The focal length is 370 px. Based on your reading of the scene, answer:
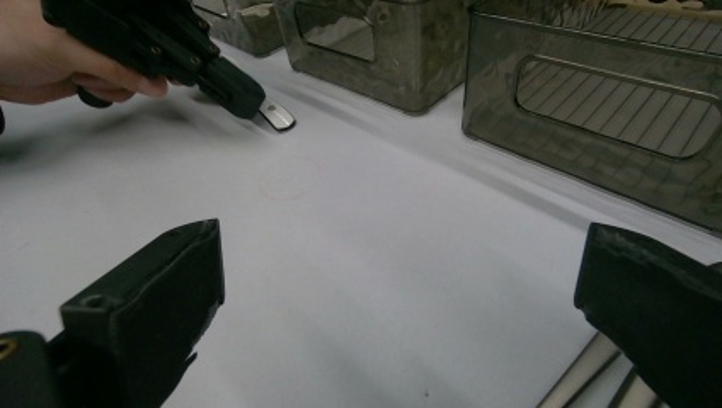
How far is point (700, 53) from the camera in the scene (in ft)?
0.433

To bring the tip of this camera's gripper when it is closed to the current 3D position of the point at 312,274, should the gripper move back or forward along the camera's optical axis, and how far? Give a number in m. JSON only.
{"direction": "forward", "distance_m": 0.068}

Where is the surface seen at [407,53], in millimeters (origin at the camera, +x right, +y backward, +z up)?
(29, -229, 93)

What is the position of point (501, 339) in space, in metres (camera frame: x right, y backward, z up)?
(0.056, -0.147, -0.054)

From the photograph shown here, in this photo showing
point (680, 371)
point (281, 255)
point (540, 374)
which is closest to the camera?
point (680, 371)

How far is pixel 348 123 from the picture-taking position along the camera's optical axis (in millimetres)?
265

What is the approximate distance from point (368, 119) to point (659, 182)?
0.170 meters

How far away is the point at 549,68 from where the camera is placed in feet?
0.910

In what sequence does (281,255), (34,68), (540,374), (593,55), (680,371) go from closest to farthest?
(680,371) < (540,374) < (593,55) < (281,255) < (34,68)

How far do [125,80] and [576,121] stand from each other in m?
0.289

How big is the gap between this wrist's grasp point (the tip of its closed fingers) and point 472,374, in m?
0.072

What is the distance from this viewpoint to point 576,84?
0.854 ft

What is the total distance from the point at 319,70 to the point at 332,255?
7.16 inches

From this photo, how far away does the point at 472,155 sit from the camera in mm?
224

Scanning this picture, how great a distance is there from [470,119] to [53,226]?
26.9 centimetres

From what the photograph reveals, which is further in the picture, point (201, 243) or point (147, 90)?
point (147, 90)

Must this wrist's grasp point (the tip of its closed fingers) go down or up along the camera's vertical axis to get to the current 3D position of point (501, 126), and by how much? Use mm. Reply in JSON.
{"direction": "up", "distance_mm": 51}

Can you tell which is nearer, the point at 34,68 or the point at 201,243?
the point at 201,243

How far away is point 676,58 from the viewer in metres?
0.137

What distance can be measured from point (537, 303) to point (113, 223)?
0.784 ft

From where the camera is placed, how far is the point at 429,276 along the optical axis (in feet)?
0.562

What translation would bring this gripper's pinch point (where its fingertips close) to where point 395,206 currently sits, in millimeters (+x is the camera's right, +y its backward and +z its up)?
(11, -91, 5)

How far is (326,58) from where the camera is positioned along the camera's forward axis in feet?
0.949

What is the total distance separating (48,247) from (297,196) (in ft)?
0.500

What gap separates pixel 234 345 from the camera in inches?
6.31

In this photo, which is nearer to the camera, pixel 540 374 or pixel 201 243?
pixel 201 243

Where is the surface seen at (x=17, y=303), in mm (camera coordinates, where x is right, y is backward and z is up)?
(-180, -193, -52)
